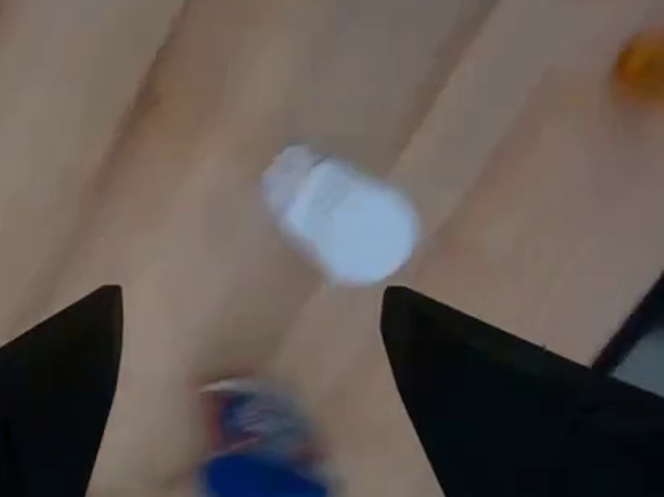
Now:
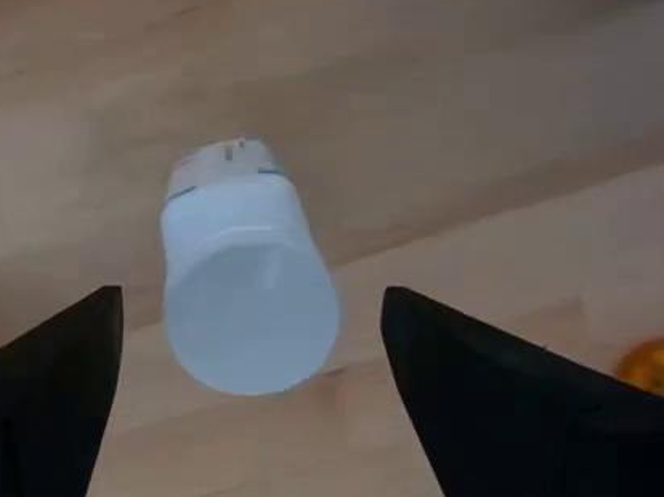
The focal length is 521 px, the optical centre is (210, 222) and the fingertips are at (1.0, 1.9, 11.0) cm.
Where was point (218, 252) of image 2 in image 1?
[333, 212]
